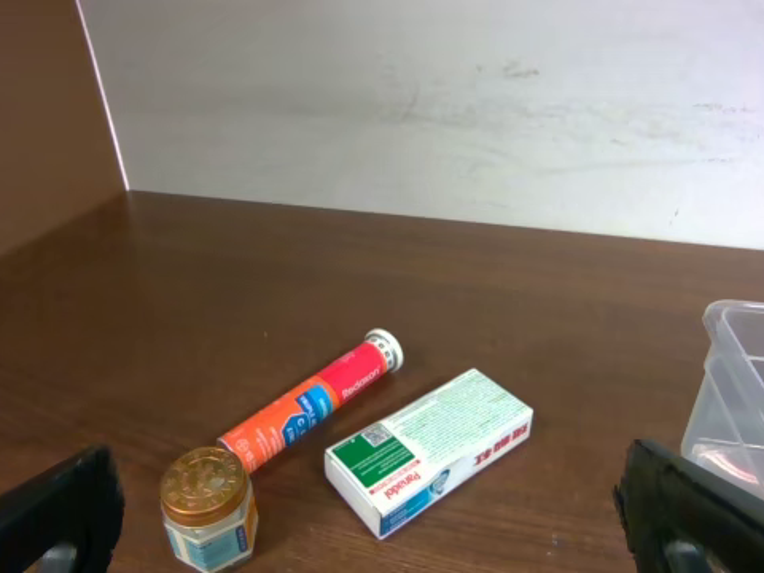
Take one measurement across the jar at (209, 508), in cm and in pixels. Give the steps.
True span ≈ 4.0 cm
Edge pixels: (164, 519), (253, 499)
Span in pixels = √((253 − 164)² + (519 − 499)²) = 91 px
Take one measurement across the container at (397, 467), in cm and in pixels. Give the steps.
True span ≈ 5.1 cm
Edge pixels: (404, 408), (457, 484)
Span in pixels = √((457 − 404)² + (484 − 408)²) = 93 px
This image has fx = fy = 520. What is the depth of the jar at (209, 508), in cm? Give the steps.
Depth = focal length × true span ÷ span in pixels = 520 × 4.0 ÷ 91 = 22.9 cm
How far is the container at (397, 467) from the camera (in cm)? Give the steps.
Depth = focal length × true span ÷ span in pixels = 520 × 5.1 ÷ 93 = 28.5 cm
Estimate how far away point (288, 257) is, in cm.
55.4
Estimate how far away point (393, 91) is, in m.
0.579
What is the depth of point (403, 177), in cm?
62.5
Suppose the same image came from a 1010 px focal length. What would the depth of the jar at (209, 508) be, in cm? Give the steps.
Depth = focal length × true span ÷ span in pixels = 1010 × 4.0 ÷ 91 = 44.4 cm
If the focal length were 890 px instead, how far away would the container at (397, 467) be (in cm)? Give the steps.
Depth = focal length × true span ÷ span in pixels = 890 × 5.1 ÷ 93 = 48.8 cm
